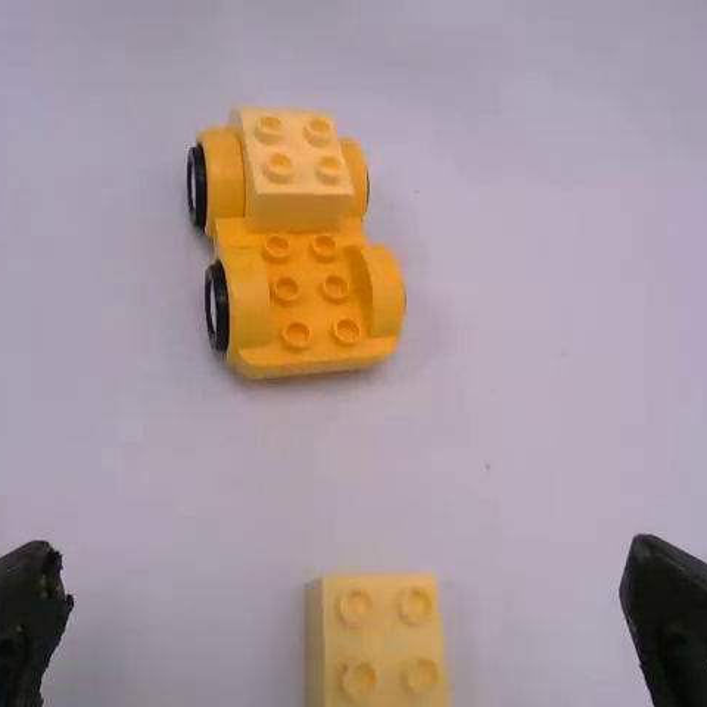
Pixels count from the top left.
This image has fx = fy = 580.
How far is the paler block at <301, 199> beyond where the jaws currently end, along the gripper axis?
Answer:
Around 11.0 centimetres forward.
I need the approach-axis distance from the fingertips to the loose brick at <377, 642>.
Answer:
I'd say 2.7 centimetres.
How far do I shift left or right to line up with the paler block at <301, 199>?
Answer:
My estimate is 1.3 centimetres to the left.
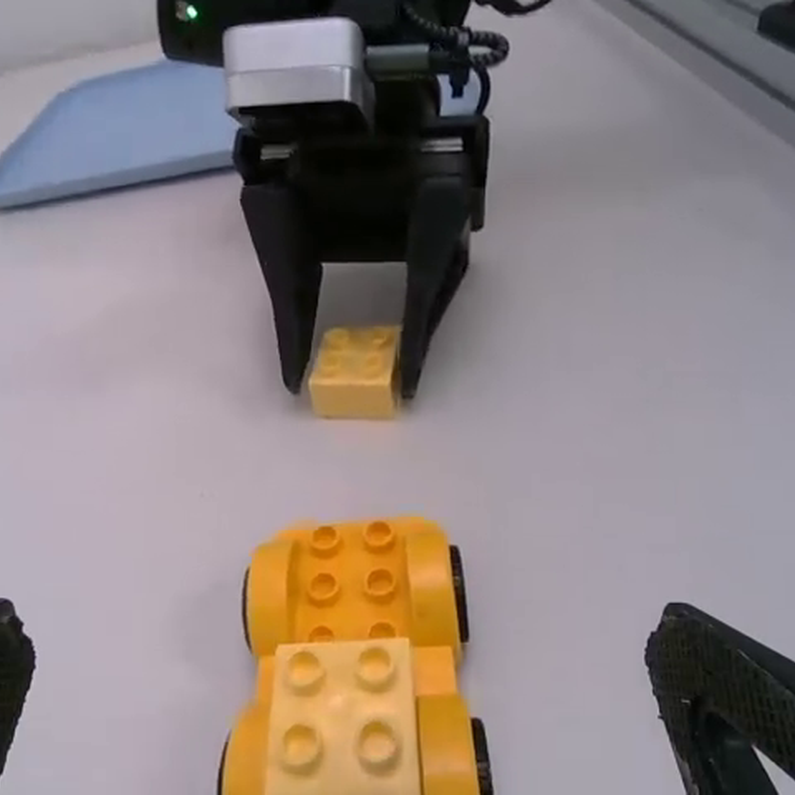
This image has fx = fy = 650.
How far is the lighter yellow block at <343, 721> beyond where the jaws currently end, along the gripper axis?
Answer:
Around 2.3 centimetres forward.
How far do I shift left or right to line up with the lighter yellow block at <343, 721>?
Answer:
My estimate is 0.2 centimetres to the right.
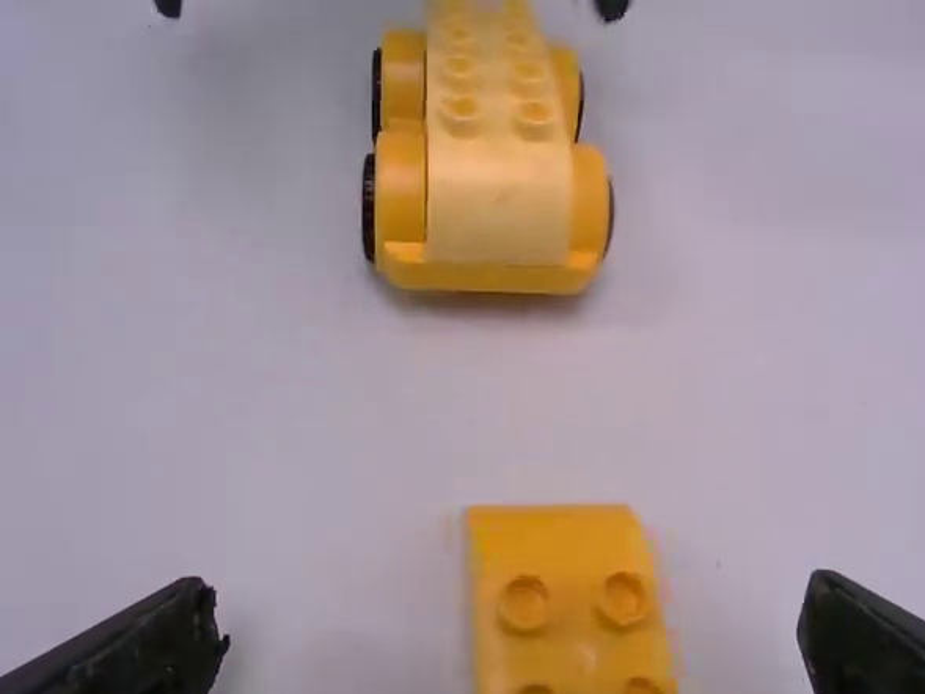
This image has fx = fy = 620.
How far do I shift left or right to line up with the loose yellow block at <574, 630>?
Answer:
My estimate is 1.0 centimetres to the right.
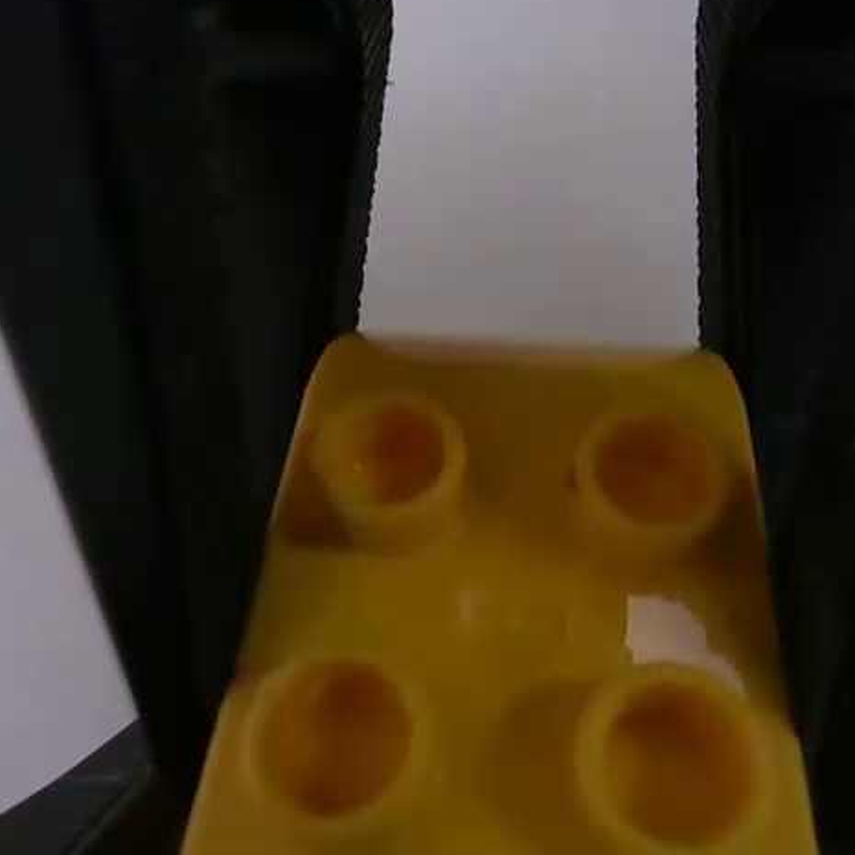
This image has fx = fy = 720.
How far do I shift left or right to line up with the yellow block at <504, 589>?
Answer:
My estimate is 0.1 centimetres to the right.
